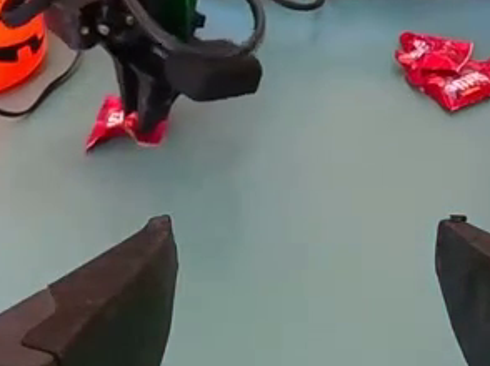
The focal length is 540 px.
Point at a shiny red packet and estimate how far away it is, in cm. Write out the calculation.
Pixel: (430, 52)
Opposite edges: (397, 50), (467, 60)
Size in the image = √((467 - 397)² + (60 - 50)²) = 71 px
Real size ≈ 6.5 cm
Depth = focal length · real size / size in the image = 540 · 6.5 / 71 = 49.4 cm
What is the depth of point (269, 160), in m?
0.408
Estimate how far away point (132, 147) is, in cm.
43.2
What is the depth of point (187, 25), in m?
0.364
